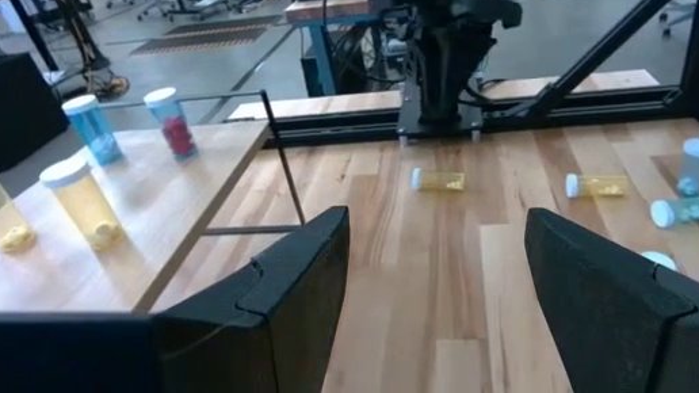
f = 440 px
L/R offset from the fingertips to the yellow medicine bottle at (68, 176) - 22.3cm to the left
approach-axis distance from the gripper tips to the yellow medicine bottle at (68, 176) - 15.4cm
